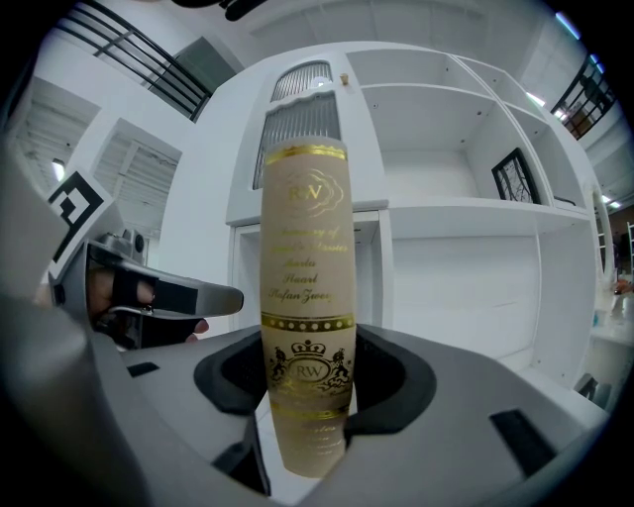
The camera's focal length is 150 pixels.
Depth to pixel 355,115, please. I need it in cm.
21.5
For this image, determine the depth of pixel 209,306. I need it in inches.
3.9
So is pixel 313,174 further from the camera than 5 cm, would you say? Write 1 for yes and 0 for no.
1
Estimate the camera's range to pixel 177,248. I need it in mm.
646
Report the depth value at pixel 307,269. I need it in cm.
7.4
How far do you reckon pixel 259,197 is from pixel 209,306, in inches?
8.3
